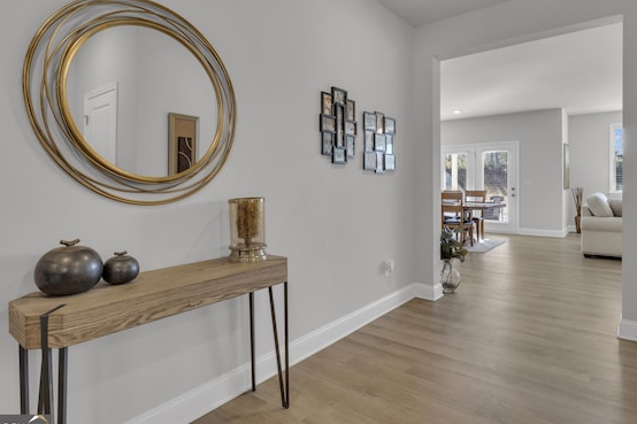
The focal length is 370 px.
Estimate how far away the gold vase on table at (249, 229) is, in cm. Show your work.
Opposite edges: (246, 197), (248, 261)
True size ≈ 33.3 cm
Apparent size = √((248 - 246)² + (261 - 197)²) = 64 px
Depth = focal length · true size / apparent size = 370 · 33.3 / 64 = 192.5 cm
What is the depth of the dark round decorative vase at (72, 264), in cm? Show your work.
Opposite edges: (34, 267), (103, 267)
True size ≈ 23.3 cm
Apparent size = 103 - 34 = 69 px
Depth = focal length · true size / apparent size = 370 · 23.3 / 69 = 124.9 cm
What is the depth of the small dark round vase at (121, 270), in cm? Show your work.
Opposite edges: (103, 268), (140, 268)
True size ≈ 14.3 cm
Apparent size = 140 - 103 = 37 px
Depth = focal length · true size / apparent size = 370 · 14.3 / 37 = 143.0 cm
